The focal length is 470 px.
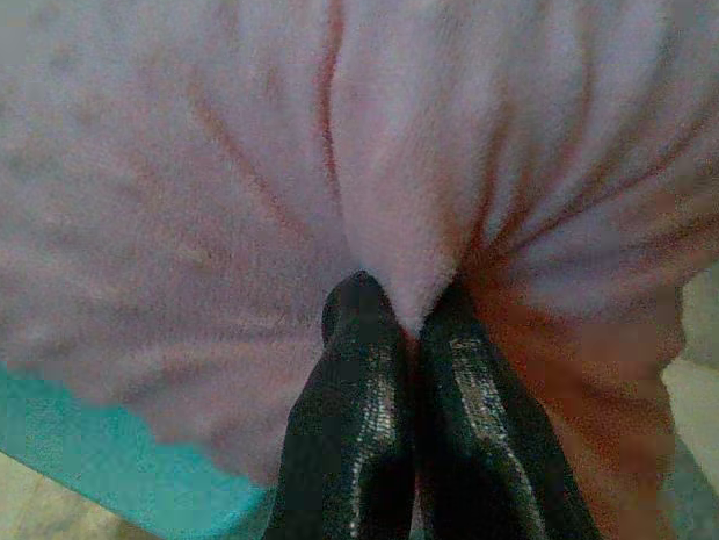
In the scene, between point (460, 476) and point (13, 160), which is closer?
point (460, 476)

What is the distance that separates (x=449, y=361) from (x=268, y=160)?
55mm

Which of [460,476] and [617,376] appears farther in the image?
[617,376]

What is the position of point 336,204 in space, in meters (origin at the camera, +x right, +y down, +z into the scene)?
(-0.005, -0.013, 0.095)

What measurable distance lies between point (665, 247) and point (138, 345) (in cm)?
11.7

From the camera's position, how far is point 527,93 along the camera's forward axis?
0.266ft

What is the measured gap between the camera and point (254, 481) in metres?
0.119

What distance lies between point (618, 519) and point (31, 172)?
0.156 meters

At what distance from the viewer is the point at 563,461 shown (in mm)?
61

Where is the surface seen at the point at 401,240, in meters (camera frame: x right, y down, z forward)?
(0.007, -0.005, 0.081)

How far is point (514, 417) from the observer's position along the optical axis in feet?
0.203

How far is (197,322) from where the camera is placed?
10.8cm

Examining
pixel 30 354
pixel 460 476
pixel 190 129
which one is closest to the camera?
pixel 460 476

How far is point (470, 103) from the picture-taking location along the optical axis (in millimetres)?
79

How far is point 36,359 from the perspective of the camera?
0.119 m

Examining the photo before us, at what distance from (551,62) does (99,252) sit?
0.324 feet

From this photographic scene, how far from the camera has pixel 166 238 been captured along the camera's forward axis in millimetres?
101

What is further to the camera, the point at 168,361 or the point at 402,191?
the point at 168,361

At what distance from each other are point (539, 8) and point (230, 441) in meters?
0.110

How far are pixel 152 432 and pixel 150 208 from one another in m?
0.060

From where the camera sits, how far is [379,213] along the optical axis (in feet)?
0.273

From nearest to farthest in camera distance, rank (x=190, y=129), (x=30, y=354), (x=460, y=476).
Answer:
(x=460, y=476)
(x=190, y=129)
(x=30, y=354)

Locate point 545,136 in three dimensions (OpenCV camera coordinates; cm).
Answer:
(3.3, -2.4, 8.4)
